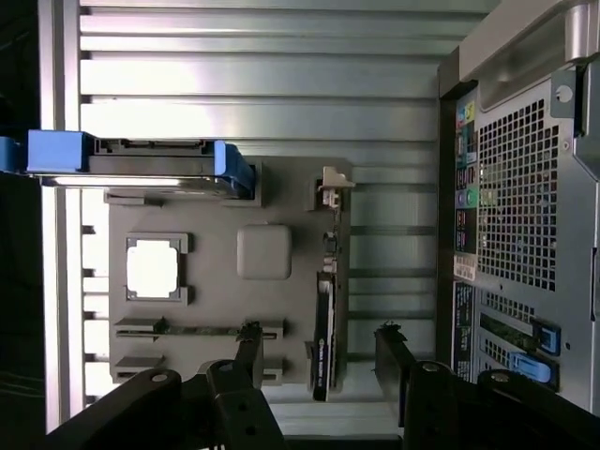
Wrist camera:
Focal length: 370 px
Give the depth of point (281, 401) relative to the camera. I'd say 34.5 cm.
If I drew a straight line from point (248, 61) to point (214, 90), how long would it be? Somewhere around 4.1 cm.
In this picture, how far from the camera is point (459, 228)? It's about 31.7 cm away.
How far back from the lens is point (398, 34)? It's roughly 33.4 cm from the lens.
